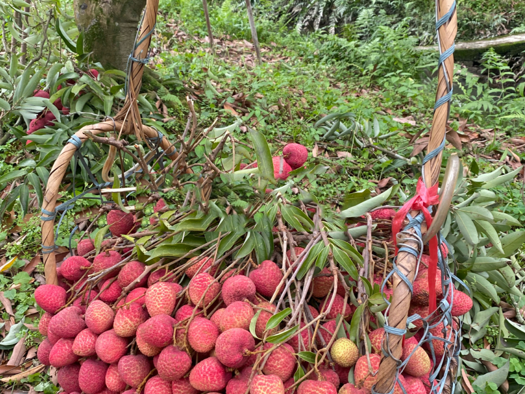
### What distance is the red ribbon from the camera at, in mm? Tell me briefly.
Looks like 472 mm.

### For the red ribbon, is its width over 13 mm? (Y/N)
Y.

